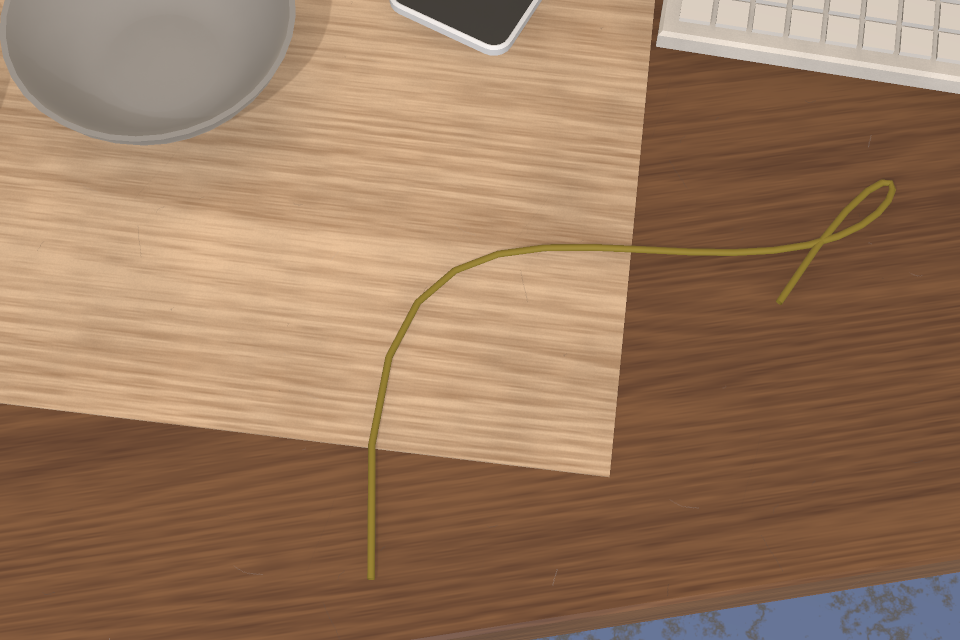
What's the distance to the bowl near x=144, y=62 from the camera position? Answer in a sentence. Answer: The photo places the bowl near x=144, y=62 at a depth of 80.0 cm.
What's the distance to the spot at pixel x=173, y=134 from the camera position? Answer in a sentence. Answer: The photo places the spot at pixel x=173, y=134 at a depth of 73.5 cm.
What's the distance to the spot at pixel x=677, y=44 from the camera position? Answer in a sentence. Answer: The photo places the spot at pixel x=677, y=44 at a depth of 80.5 cm.
